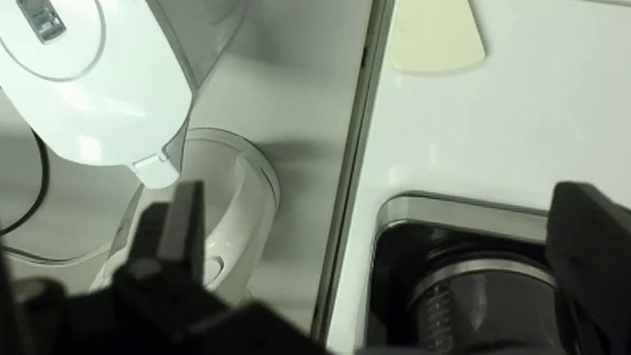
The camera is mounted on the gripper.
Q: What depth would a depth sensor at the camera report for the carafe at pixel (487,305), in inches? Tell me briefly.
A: Somewhere near 20.2 inches.
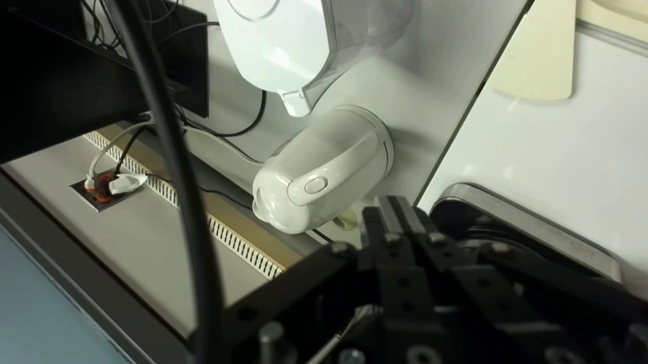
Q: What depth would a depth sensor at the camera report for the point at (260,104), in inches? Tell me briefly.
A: Somewhere near 32.0 inches.
